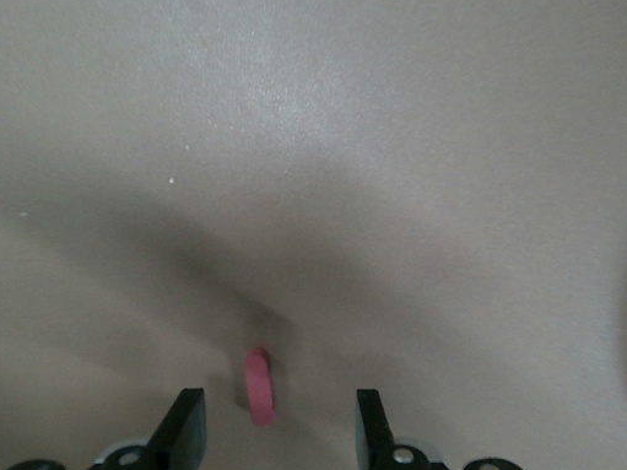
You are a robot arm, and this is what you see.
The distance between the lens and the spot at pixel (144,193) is 16.5 cm.
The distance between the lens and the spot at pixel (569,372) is 19.0 cm.
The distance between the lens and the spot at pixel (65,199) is 16.3 cm.
